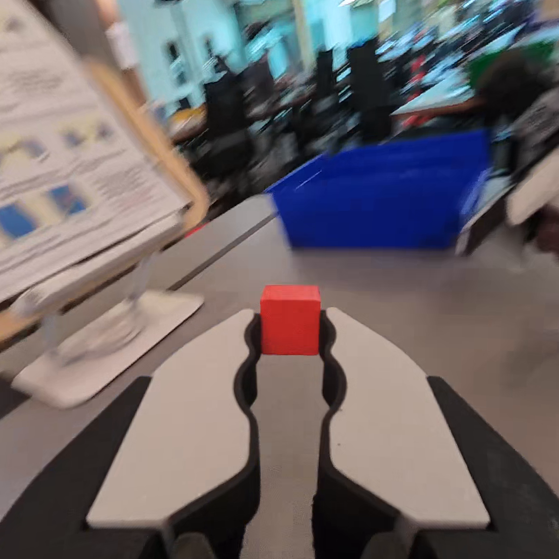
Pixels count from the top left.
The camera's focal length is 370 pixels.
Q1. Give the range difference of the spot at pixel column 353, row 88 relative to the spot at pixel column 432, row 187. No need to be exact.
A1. Roughly 186 centimeters.

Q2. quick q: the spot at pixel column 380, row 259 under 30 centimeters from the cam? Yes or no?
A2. No.

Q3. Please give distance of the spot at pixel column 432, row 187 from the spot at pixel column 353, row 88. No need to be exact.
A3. Roughly 210 centimeters.

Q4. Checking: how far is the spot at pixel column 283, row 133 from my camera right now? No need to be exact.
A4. Roughly 448 centimeters.

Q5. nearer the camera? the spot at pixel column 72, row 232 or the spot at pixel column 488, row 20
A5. The spot at pixel column 72, row 232.

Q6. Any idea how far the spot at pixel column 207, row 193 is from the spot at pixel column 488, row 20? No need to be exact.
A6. Roughly 341 centimeters.

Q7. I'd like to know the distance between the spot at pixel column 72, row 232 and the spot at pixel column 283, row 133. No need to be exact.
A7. Roughly 435 centimeters.

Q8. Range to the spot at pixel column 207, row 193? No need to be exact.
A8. Roughly 421 centimeters.

